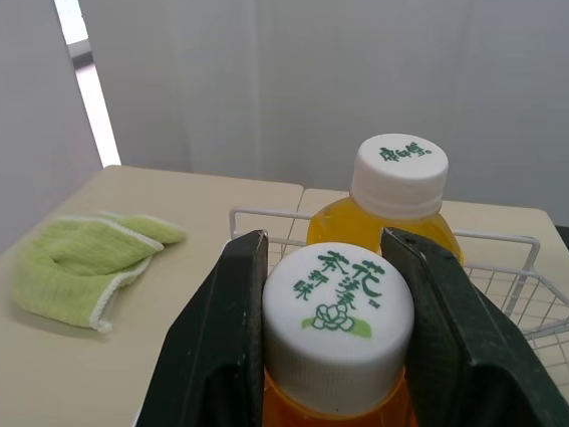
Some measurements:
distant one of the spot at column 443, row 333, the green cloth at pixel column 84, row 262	green cloth at pixel column 84, row 262
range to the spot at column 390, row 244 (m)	0.09
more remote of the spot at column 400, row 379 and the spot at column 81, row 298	spot at column 81, row 298
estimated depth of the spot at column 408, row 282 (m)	0.08
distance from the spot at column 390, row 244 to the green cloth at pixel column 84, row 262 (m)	0.45
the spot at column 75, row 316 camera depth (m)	0.42
